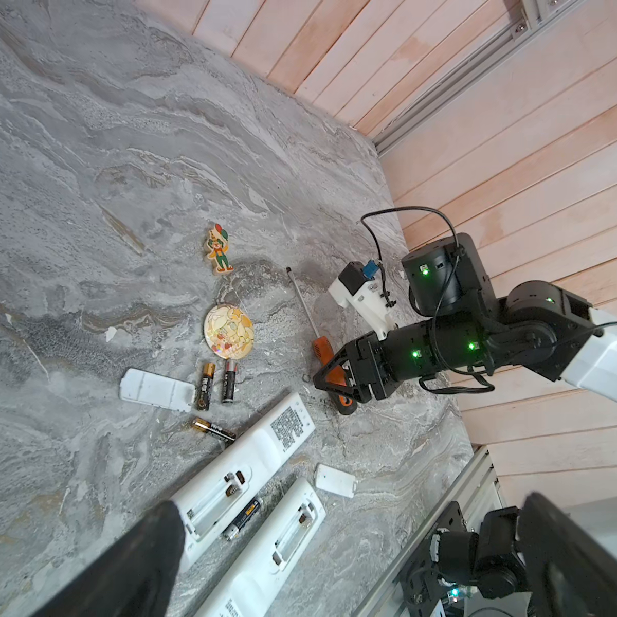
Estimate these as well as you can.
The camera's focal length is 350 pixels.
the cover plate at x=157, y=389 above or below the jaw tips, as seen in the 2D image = above
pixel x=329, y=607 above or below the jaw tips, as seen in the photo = below
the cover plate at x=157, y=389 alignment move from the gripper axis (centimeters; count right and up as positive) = -16.4, -10.0
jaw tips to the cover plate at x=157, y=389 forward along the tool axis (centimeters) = 18.5
